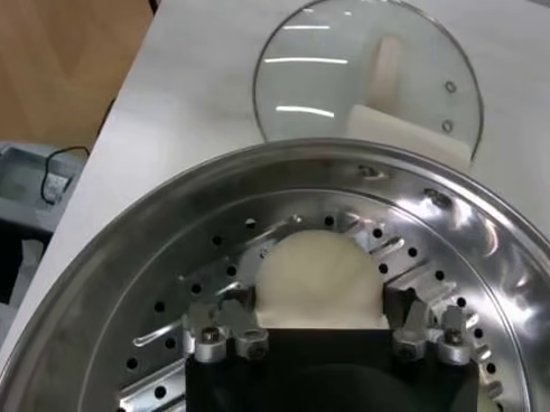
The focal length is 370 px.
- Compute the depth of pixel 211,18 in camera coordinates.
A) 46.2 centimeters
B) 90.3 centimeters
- A) 46.2 centimeters
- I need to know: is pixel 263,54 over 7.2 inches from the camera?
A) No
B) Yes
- B) Yes
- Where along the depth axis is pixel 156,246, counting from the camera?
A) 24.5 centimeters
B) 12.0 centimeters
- A) 24.5 centimeters
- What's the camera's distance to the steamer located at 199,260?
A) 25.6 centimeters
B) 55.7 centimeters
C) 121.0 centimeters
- A) 25.6 centimeters
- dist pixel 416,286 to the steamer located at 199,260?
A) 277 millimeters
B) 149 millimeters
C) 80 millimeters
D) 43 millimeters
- B) 149 millimeters
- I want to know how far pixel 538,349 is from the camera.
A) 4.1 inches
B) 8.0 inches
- B) 8.0 inches
